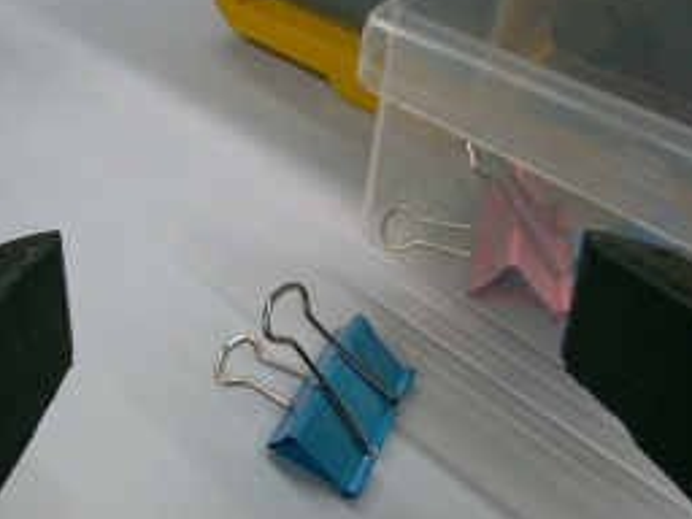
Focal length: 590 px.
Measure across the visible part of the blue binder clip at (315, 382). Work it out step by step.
Actual size ≈ 5.4 cm
Edge pixels: (238, 335), (390, 428)
Size in pixels = sqrt((390 - 238)^2 + (428 - 335)^2) = 178 px
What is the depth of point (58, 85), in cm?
27.6
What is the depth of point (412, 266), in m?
0.181
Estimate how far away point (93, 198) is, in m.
0.228
